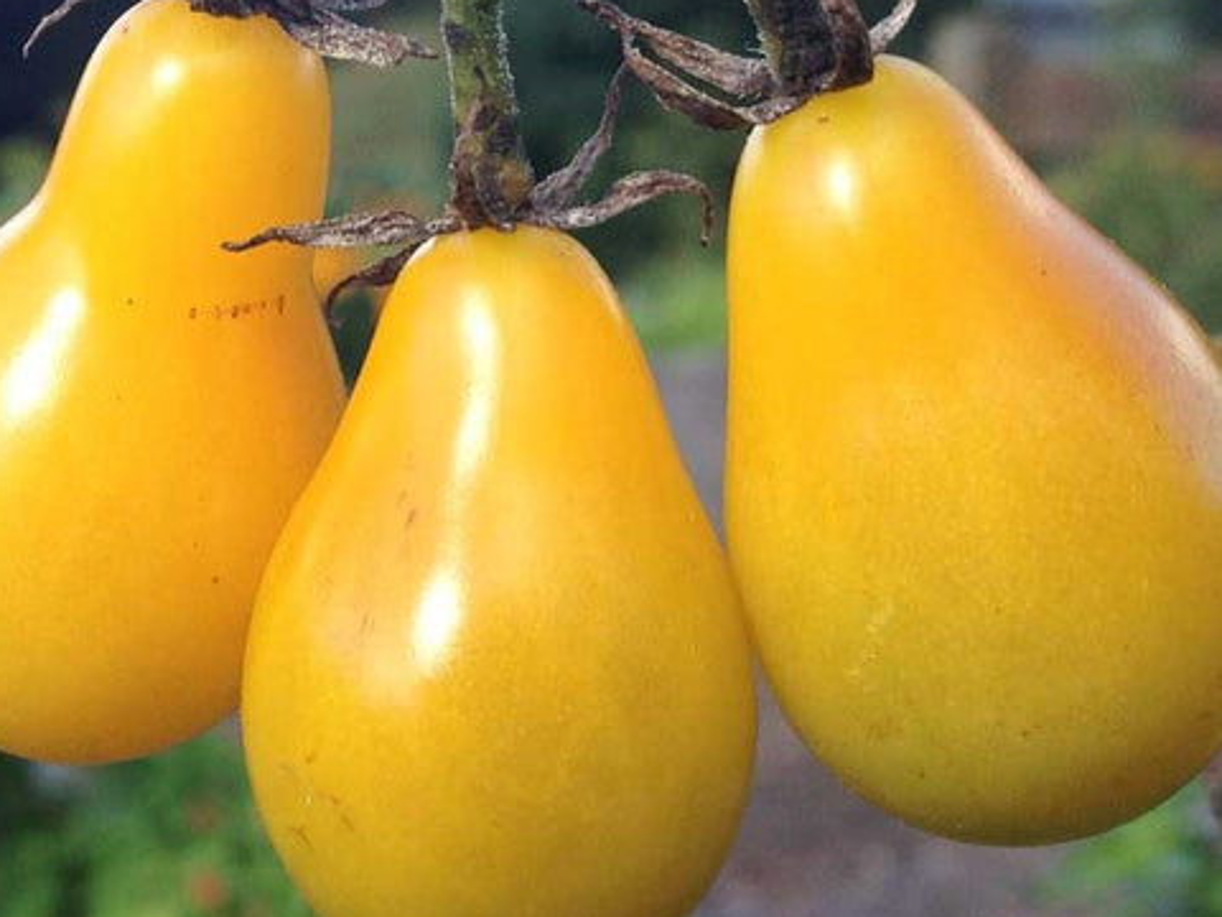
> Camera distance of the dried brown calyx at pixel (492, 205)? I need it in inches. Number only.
8.8
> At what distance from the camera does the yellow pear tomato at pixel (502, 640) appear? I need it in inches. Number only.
8.5
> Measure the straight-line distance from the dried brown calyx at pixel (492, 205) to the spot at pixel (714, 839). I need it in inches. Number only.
1.6
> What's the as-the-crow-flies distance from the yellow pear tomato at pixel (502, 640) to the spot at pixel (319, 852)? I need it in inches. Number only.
0.7
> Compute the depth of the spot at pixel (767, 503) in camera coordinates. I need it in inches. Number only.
8.7
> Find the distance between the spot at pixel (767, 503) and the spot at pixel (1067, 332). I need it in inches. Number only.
0.8
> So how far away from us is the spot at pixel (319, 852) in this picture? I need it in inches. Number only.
8.8
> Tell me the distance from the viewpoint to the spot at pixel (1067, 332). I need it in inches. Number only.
8.5
